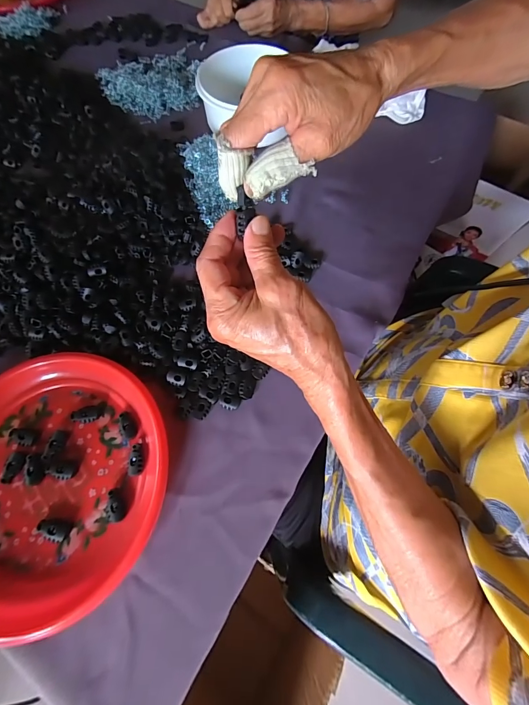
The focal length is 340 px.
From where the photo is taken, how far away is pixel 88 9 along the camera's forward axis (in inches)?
23.77

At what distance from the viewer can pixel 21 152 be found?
18.37 inches

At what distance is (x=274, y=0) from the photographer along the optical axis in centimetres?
52.9

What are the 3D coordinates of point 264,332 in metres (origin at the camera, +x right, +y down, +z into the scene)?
(-0.001, -0.015, 0.200)

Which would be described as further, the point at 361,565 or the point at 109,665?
the point at 361,565

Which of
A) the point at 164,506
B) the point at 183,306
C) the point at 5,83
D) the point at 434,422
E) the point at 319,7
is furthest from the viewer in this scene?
the point at 319,7

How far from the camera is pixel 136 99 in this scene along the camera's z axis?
1.658 feet

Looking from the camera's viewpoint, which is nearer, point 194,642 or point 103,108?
point 194,642

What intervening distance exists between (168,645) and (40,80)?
2.558 feet

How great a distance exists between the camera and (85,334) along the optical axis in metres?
0.384

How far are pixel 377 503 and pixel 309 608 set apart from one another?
0.590ft

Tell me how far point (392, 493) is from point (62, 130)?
2.119 ft

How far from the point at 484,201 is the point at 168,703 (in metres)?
1.020

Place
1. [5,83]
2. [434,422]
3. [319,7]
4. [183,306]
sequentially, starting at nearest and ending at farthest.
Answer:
[434,422]
[183,306]
[5,83]
[319,7]

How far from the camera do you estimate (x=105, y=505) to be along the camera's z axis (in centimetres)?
35.0

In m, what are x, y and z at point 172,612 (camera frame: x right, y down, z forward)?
(-0.081, 0.216, 0.333)

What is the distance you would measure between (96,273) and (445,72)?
393mm

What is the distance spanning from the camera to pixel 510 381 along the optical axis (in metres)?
0.262

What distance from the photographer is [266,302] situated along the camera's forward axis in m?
0.197

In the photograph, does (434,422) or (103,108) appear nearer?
(434,422)

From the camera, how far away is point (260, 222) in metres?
0.208

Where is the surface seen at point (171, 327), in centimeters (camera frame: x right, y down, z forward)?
(-10.8, -3.4, 38.5)
